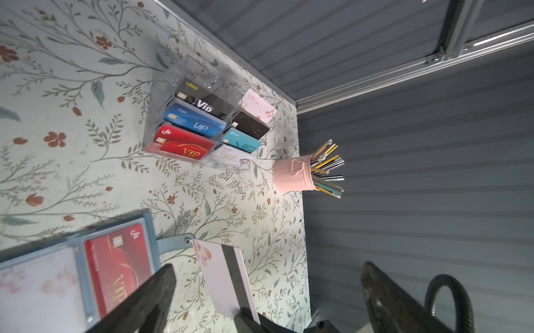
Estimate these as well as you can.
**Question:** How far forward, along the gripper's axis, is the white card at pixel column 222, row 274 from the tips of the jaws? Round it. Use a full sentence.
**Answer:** The forward offset of the white card at pixel column 222, row 274 from the gripper's fingertips along the gripper's pointing direction is 5 cm.

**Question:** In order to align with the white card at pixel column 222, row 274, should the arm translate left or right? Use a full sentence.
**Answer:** In the photo, the white card at pixel column 222, row 274 is found to the left of the gripper.

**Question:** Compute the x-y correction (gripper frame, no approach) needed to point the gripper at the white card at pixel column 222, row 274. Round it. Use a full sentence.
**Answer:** The alignment correction needed for the white card at pixel column 222, row 274 in the gripper frame is 4 cm left and 7 cm down.

